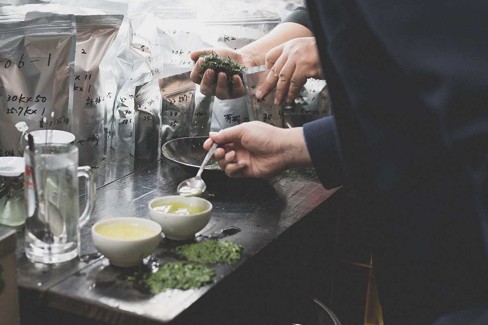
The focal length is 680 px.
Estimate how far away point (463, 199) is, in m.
0.861
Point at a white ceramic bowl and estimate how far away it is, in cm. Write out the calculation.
Location: (126, 244)
Edge pixels: (93, 241), (160, 239)
Size in the image = √((160 - 93)² + (241 - 239)²) = 67 px
Actual size ≈ 9.6 cm
Distance = focal length · actual size / size in the image = 680 · 9.6 / 67 = 97.4 cm
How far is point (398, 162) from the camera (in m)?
0.887
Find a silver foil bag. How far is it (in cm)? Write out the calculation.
Location: (90, 83)
Edge pixels: (88, 165), (91, 16)
Size in the image = √((91 - 88)² + (165 - 16)²) = 149 px
Actual size ≈ 29.8 cm
Distance = focal length · actual size / size in the image = 680 · 29.8 / 149 = 136.0 cm
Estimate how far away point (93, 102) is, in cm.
138.4
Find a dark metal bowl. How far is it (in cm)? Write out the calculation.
Location: (188, 153)
Edge pixels: (163, 144), (221, 169)
Size in the image = √((221 - 163)² + (169 - 144)²) = 63 px
Actual size ≈ 13.5 cm
Distance = focal length · actual size / size in the image = 680 · 13.5 / 63 = 145.7 cm
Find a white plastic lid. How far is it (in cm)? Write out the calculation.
Location: (51, 136)
Edge pixels: (25, 135), (74, 137)
Size in the image = √((74 - 25)² + (137 - 135)²) = 49 px
Actual size ≈ 8.9 cm
Distance = focal length · actual size / size in the image = 680 · 8.9 / 49 = 123.5 cm
